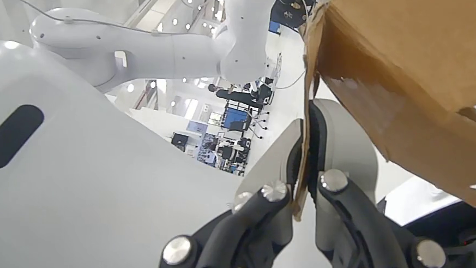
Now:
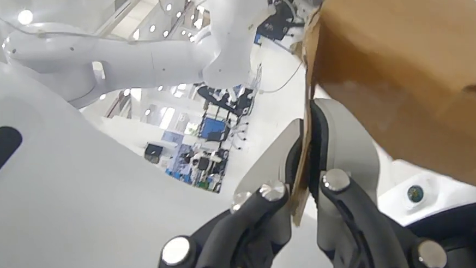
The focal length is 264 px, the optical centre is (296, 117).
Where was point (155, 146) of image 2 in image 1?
[180, 136]
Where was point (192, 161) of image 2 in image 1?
[217, 149]
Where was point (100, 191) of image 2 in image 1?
[120, 170]
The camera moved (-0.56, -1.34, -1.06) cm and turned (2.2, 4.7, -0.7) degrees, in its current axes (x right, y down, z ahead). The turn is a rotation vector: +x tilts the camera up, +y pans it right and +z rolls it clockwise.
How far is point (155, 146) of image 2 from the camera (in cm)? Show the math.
Same point in image 1: (180, 136)
Lens distortion: small
With the camera's turn undone = (180, 136) rotated by (-2.2, -4.7, 0.7) degrees = (152, 146)
Shift in x = 152 - 155 = -3 px, too small to triangulate
Depth ~ 417.8 cm
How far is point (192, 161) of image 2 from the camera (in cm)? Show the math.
Same point in image 1: (217, 149)
Lens distortion: small
With the camera's turn undone = (217, 149) rotated by (-2.2, -4.7, 0.7) degrees = (192, 159)
Shift in y = 159 - 161 = -2 px, too small to triangulate
Depth ~ 398.8 cm
